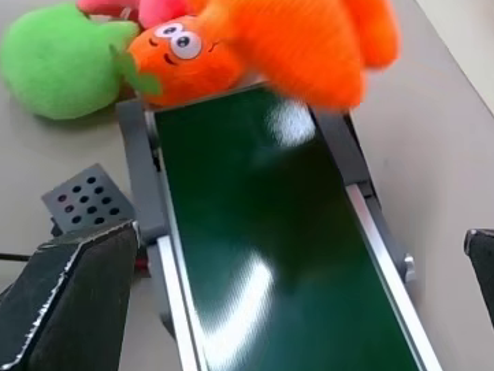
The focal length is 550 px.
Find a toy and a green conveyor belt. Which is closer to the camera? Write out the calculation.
Toy: pixel (307, 21), depth ≈ 18.1 cm
Green conveyor belt: pixel (309, 362), depth ≈ 20.7 cm
Comparison: 18.1 < 20.7
Answer: toy
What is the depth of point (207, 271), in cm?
23.3
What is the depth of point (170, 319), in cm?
22.5
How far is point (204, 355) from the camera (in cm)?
21.3
